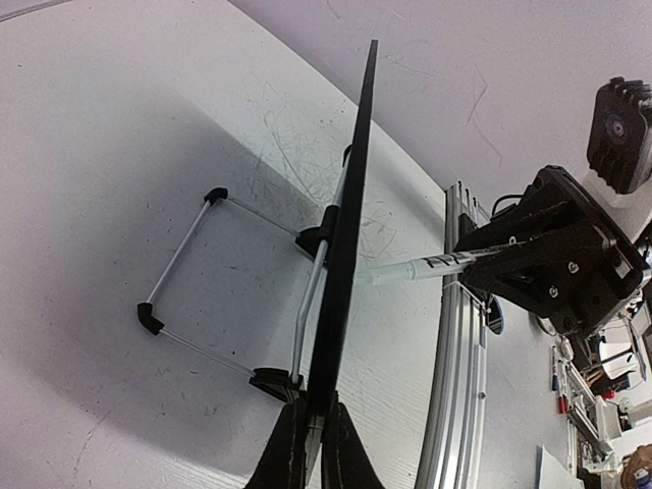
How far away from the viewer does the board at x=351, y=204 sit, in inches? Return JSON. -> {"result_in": 3.8}
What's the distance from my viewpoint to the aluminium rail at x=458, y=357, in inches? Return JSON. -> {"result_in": 16.8}
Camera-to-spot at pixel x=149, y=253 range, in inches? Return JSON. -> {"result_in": 10.2}
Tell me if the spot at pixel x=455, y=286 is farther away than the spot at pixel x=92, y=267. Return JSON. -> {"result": true}
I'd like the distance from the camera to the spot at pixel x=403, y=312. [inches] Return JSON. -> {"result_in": 16.7}
